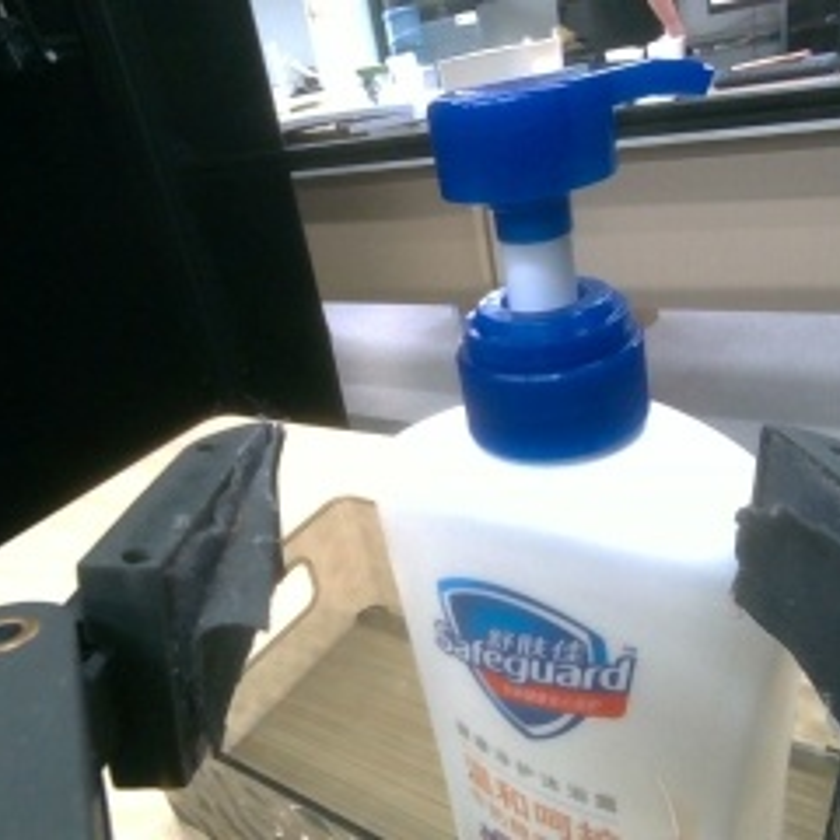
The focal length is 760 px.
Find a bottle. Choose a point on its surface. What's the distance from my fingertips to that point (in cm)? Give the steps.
Where the fingertips would meet: at (503, 464), depth ≈ 11.2 cm
Bottle: at (610, 687), depth ≈ 14.7 cm
Forward = object depth − fingertip depth = 14.7 − 11.2 = 3.5 cm
Right of the fingertips ≈ 2.3 cm
Down from the fingertips ≈ 4.5 cm
Straight-line distance = √(forward² + right² + down²) = √(3.5² + 2.3² + 4.5²) = 6.1 cm
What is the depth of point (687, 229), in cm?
154.5
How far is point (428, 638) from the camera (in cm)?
18.2
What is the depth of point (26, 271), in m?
1.36
